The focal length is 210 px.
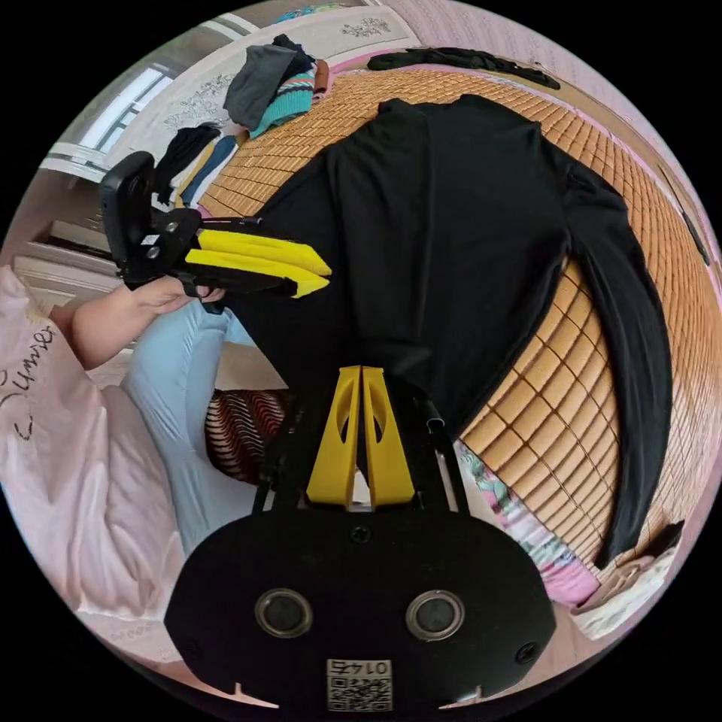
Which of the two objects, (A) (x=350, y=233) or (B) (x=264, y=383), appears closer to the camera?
(A) (x=350, y=233)

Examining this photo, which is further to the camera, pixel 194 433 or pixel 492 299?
pixel 194 433

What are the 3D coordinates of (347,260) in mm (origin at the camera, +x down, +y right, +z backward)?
(-121, -17, -217)

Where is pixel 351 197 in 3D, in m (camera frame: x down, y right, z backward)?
(-0.216, -0.014, -0.213)

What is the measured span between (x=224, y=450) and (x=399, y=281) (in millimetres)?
395

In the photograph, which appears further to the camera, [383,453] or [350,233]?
[350,233]

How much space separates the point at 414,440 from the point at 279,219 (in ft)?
1.117

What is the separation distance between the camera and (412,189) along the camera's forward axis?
0.630 ft

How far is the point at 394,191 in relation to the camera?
19.9cm

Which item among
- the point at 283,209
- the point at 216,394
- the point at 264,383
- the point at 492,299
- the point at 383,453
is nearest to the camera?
the point at 383,453

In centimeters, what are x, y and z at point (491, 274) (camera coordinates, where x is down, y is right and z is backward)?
(-9.1, 12.6, -17.1)

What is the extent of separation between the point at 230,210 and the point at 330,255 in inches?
13.54

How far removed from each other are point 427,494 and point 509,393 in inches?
6.38

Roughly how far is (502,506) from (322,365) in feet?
0.834

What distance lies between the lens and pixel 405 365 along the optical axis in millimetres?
196

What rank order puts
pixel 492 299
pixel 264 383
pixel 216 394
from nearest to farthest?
pixel 492 299, pixel 216 394, pixel 264 383

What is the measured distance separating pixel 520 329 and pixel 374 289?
0.148 meters

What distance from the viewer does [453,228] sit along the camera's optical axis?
0.181 m

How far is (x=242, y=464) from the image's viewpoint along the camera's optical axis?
33.1 centimetres

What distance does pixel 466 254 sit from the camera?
178 millimetres

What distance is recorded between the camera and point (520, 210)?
15.1 cm

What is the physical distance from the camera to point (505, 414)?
0.550 ft

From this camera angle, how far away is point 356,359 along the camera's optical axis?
0.705 feet
